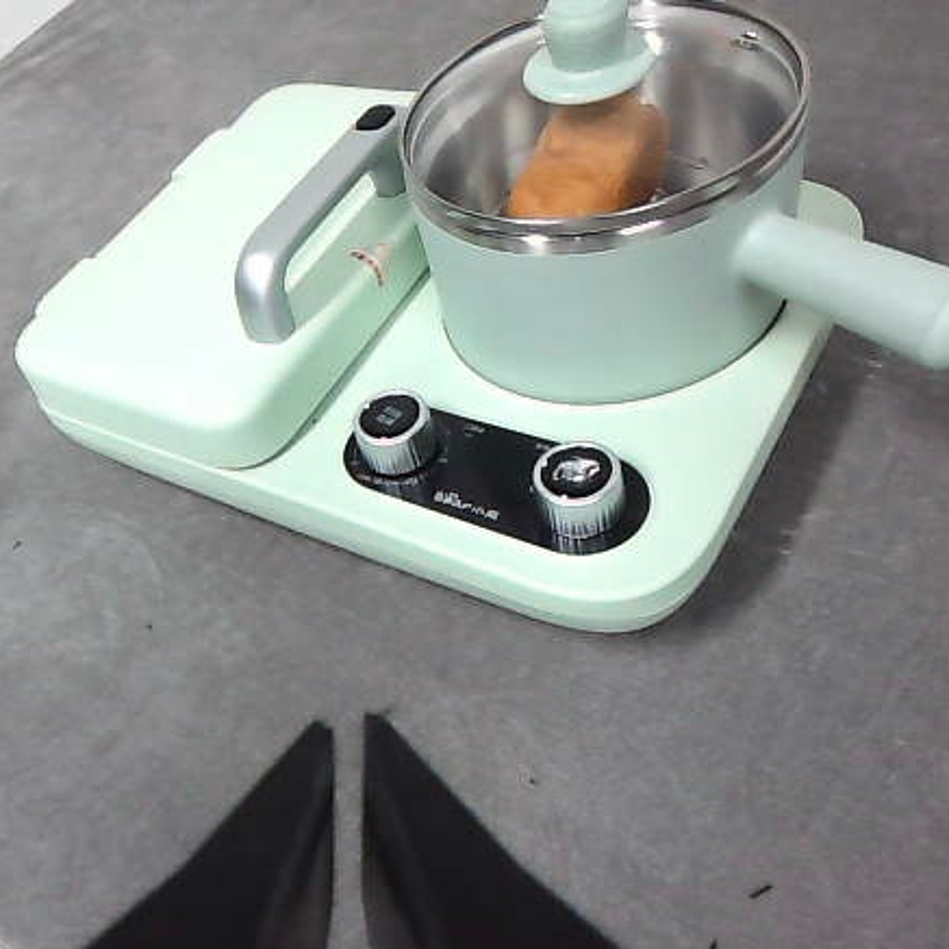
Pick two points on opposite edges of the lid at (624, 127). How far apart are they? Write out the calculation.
True span: about 15.3 cm
Opposite edges: (405, 127), (802, 127)
Span in the image = 802 - 405 = 397 px
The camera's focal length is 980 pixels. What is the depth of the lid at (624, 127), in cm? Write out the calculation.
Distance = focal length * true span / span in the image = 980 * 15.3 / 397 = 37.8 cm
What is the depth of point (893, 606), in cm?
38.3
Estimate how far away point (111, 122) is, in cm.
81.4
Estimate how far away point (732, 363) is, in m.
0.408
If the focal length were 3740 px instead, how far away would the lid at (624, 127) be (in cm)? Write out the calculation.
Distance = focal length * true span / span in the image = 3740 * 15.3 / 397 = 144.1 cm
